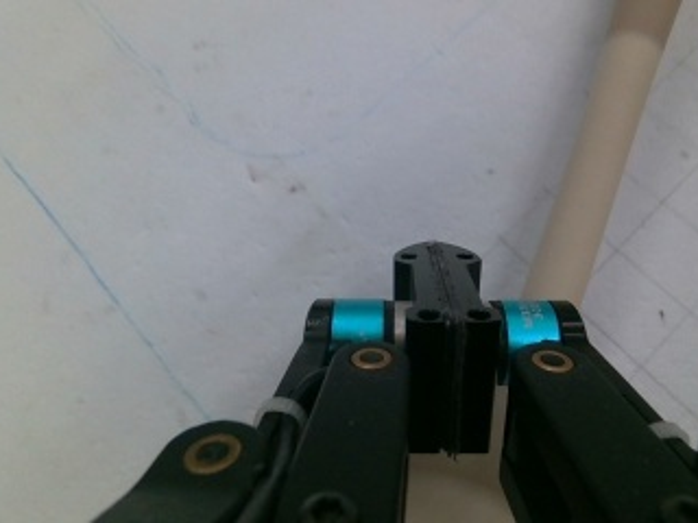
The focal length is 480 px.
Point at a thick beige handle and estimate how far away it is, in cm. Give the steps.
Position in the image: (624, 44)
Opposite edges: (578, 141), (627, 157)
Size in pixels = sqrt((627 - 578)^2 + (157 - 141)^2) = 52 px
Actual size ≈ 1.4 cm
Distance = focal length * actual size / size in pixels = 480 * 1.4 / 52 = 12.9 cm
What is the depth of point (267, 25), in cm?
16.1
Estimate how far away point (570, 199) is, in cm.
12.3
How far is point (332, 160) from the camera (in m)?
0.145
